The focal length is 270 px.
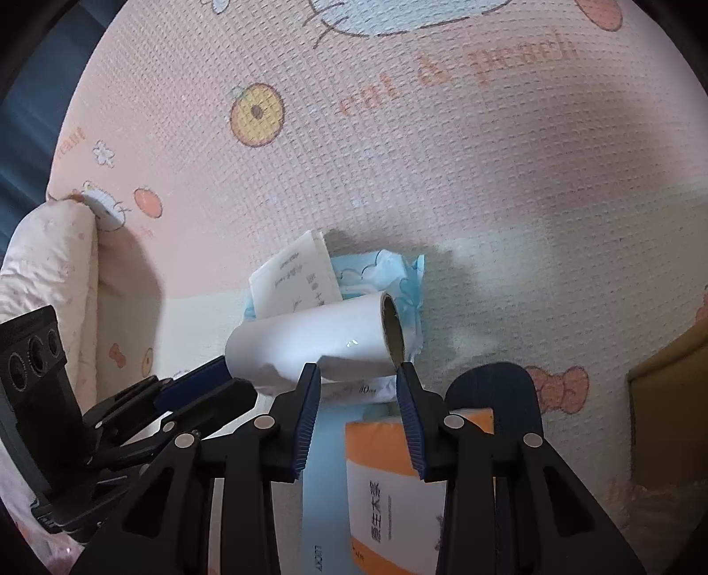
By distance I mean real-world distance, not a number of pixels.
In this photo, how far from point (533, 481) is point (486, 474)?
15 mm

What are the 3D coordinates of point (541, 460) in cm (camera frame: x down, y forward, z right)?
(4.6, 5.6, 5.5)

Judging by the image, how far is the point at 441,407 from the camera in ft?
0.292

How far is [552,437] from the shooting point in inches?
5.31

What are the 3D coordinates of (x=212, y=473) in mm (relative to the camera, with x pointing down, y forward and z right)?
(53, 64, -45)

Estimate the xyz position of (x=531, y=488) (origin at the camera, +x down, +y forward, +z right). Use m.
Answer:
(0.049, 0.048, 0.047)

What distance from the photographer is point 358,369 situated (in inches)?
5.22

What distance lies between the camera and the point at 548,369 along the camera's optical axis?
0.158 m

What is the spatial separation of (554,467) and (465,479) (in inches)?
1.18

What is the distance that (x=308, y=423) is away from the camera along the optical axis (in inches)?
3.63

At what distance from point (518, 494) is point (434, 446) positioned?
3.2 cm

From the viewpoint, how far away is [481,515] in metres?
0.043

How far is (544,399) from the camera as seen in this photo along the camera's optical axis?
152 mm

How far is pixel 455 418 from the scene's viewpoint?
0.080 meters

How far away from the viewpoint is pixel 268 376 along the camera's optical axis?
0.487ft
